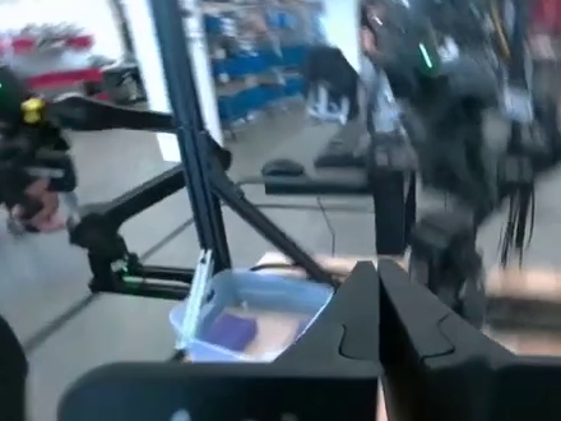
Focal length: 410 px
**Question:** What's the camera's distance to the spot at pixel (x=254, y=186)? No need to be exact. Reply in plain English.
**Answer:** From the look of it, the spot at pixel (x=254, y=186) is 117 cm from the camera.

**Question:** If I'm looking through this camera, how far away is the spot at pixel (x=420, y=368)? No need to be exact. Reply in plain English.
**Answer:** The distance from the camera to the spot at pixel (x=420, y=368) is 6 cm.

**Question:** Quick check: how far is the spot at pixel (x=389, y=385) from the spot at pixel (x=560, y=222)? No need to be exact. Reply in plain English.
**Answer:** The estimated distance from the spot at pixel (x=560, y=222) to the spot at pixel (x=389, y=385) is 289 cm.

**Question:** what depth is the spot at pixel (x=277, y=102) at
No need to be exact. Reply in plain English.
**Answer:** From the lens, the spot at pixel (x=277, y=102) is about 454 cm away.

**Question:** How far into the scene is the spot at pixel (x=389, y=385), counting from the camera? No need to be exact. Reply in plain English.
**Answer:** The spot at pixel (x=389, y=385) sits 8 cm from the camera.

**Question:** camera to the spot at pixel (x=560, y=222) distance pls
No need to be exact. Reply in plain English.
**Answer:** The spot at pixel (x=560, y=222) is at a depth of 240 cm.

**Question:** How long would a straight line from the spot at pixel (x=277, y=102) to the spot at pixel (x=254, y=186) be? No need to be exact. Reply in plain English.
**Answer:** From the spot at pixel (x=277, y=102) to the spot at pixel (x=254, y=186) it is 355 cm.

